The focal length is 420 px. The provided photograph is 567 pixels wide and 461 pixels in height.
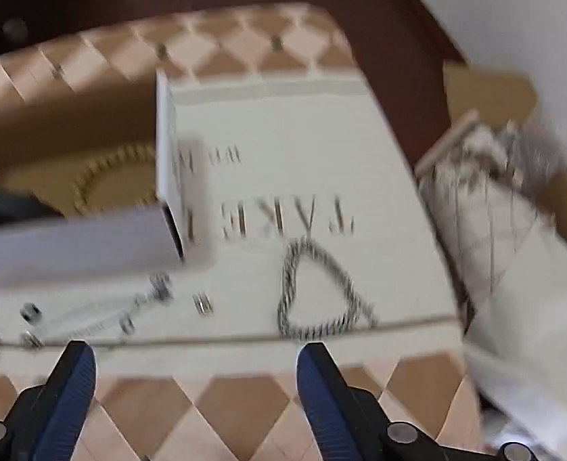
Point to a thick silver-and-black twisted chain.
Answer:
[324,288]

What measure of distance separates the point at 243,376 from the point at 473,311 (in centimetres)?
47.8

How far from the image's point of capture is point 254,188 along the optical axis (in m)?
0.32

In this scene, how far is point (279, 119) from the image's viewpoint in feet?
1.17

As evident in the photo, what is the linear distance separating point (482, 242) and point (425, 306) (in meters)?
0.38

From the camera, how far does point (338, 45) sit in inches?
16.44

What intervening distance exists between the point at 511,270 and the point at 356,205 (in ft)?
1.30

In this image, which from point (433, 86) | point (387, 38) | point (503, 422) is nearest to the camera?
point (503, 422)

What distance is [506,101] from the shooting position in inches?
28.26

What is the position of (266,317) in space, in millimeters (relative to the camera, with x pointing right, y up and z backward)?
(-10, -57, -270)

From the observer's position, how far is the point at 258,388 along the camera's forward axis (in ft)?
0.81

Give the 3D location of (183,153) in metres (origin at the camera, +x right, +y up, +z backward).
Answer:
(-0.082, 0.064, -0.334)

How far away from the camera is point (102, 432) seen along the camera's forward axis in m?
0.22

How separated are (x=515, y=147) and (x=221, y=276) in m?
0.70

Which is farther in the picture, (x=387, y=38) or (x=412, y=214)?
(x=387, y=38)

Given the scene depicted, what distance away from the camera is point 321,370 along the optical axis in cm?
10.1

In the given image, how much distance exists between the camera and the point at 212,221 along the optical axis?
0.30 metres

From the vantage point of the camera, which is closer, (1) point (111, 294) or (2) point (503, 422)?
(1) point (111, 294)
